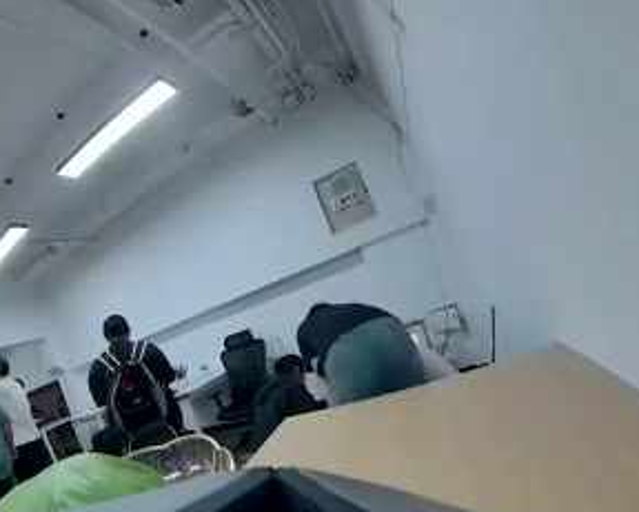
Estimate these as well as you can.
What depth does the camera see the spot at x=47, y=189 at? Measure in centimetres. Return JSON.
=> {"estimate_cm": 290.1}
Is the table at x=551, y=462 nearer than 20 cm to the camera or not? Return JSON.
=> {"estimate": false}
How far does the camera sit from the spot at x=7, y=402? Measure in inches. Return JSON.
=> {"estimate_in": 77.9}
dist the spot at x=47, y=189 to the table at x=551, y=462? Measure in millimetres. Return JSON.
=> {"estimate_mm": 4194}
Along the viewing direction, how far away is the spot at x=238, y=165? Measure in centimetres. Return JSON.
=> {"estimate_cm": 336.4}
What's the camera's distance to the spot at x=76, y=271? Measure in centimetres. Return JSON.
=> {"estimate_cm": 400.4}
